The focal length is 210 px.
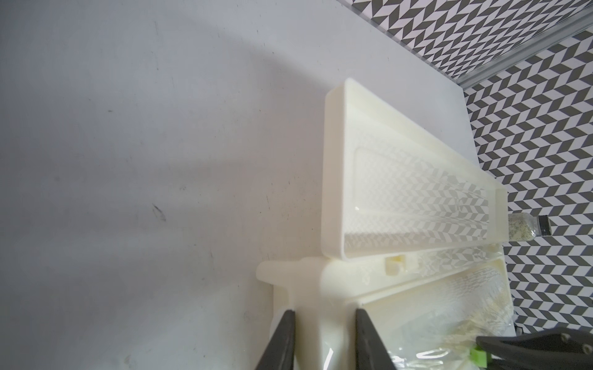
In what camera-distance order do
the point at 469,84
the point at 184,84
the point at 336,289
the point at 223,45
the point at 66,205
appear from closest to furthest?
the point at 336,289, the point at 66,205, the point at 184,84, the point at 223,45, the point at 469,84

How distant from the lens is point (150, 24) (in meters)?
0.139

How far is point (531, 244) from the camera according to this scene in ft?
1.940

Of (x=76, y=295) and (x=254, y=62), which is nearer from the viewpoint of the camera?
(x=76, y=295)

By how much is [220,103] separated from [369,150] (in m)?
0.116

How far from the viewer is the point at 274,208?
17.3 centimetres

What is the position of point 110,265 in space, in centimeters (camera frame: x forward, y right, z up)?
(10.8, -10.0, -3.7)

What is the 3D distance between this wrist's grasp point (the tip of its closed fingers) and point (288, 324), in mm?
16

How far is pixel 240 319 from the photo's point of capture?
0.463ft

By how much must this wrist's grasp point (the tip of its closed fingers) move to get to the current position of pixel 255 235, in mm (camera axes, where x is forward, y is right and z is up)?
(63, -36, 17)

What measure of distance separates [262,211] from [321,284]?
9.9cm

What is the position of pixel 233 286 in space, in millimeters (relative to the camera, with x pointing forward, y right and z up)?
(142, -47, -62)

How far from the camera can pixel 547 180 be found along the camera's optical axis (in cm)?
55.8

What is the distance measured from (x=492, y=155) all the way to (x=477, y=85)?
211 millimetres

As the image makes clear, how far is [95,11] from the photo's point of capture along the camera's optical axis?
4.82 inches

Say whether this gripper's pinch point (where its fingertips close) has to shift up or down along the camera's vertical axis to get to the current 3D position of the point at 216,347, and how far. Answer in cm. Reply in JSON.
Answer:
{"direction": "down", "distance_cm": 4.2}

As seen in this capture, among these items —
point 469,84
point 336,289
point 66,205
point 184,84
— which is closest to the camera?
point 336,289

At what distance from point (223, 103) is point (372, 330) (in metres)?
0.164

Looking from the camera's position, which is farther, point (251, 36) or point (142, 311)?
point (251, 36)

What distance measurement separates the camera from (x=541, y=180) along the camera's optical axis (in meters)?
0.567

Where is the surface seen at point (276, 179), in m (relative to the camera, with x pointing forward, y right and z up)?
(0.180, -0.022, 0.008)

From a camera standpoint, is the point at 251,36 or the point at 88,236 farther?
the point at 251,36

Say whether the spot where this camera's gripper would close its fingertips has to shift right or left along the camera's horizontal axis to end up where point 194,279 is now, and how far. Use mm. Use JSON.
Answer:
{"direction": "left", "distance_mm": 68}

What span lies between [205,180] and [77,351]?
0.098 meters

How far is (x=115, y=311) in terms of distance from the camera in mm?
106

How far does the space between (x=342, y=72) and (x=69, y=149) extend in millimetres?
279

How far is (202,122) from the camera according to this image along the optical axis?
0.148 m
